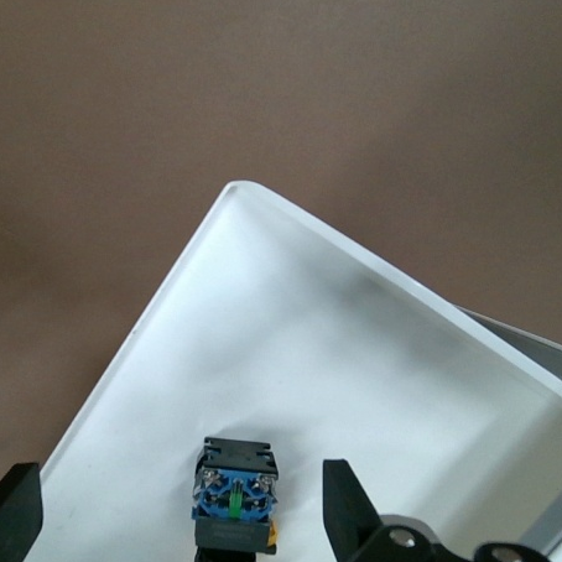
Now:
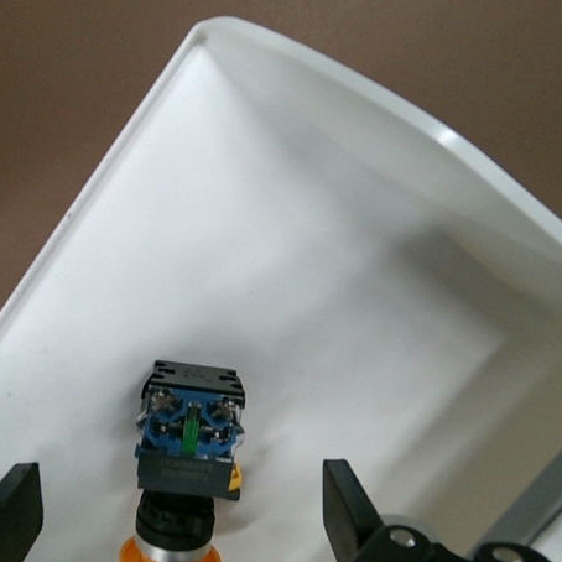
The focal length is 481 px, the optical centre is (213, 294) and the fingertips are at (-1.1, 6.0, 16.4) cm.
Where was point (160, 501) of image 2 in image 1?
[213, 556]
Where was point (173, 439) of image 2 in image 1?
[222, 508]
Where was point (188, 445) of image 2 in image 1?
[234, 512]
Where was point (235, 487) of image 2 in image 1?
[272, 543]
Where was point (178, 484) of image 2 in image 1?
[227, 543]
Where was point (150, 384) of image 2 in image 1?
[203, 465]
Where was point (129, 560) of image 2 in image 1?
out of view
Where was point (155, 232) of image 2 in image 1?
[201, 338]
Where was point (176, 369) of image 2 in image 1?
[222, 447]
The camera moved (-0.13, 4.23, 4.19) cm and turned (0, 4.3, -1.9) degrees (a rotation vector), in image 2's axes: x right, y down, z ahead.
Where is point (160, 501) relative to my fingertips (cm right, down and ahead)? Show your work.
In image 1: (213, 556)
Lens distortion: small
Without the rotation = (213, 556) rotated by (0, -4.3, 1.9) degrees = (168, 556)
Disparity in y = 556 − 501 = 55 px
Pixels from centre = 556 − 294 = 262 px
Depth = (focal length × move down − pixels from centre × move ahead) / disparity = (481 × 4.23 − 262 × 4.19) / 55 = (2034.63 − 1097.78) / 55 = 936.85 / 55 = 17.0 cm
Right of the camera = (x − centre x) × depth / focal length = (160 − 213) × 17.0 / 481 = -1.9 cm
Down from the camera = (y − centre y) × depth / focal length = (501 − 294) × 17.0 / 481 = 7.3 cm
From the fingertips = (right, down, depth) − fingertips = (-1.9, 7.3, 17.0) − (-1.1, 6.0, 16.4) = (-0.8, 1.3, 0.6) cm
Would closing now pinch that exact spot? maybe
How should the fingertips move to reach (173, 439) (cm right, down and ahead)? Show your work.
In image 1: (222, 508)
Lens distortion: small
Without the rotation = (222, 508) rotated by (0, -4.3, 1.9) degrees = (179, 508)
Disparity in y = 508 − 439 = 69 px
Pixels from centre = 508 − 294 = 214 px
Depth = (focal length × move down − pixels from centre × move ahead) / disparity = (481 × 4.23 − 214 × 4.19) / 69 = (2034.63 − 896.66) / 69 = 1137.97 / 69 = 16.5 cm
Right of the camera = (x − centre x) × depth / focal length = (173 − 213) × 16.5 / 481 = -1.4 cm
Down from the camera = (y − centre y) × depth / focal length = (439 − 294) × 16.5 / 481 = 5.0 cm
From the fingertips = (right, down, depth) − fingertips = (-1.4, 5.0, 16.5) − (-1.1, 6.0, 16.4) = (-0.3, -1.0, 0.1) cm
Would closing now pinch that exact spot? yes
